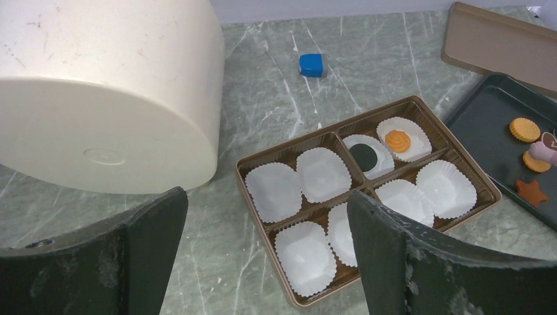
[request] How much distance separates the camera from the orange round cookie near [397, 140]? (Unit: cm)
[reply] 46.2
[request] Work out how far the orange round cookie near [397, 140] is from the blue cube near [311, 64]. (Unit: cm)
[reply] 20.6
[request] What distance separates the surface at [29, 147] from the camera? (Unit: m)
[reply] 0.267
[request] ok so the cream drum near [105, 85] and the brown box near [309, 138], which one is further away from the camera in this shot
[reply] brown box
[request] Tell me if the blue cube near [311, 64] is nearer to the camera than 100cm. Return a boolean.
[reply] True
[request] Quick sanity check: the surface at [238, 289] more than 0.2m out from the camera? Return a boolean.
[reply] True
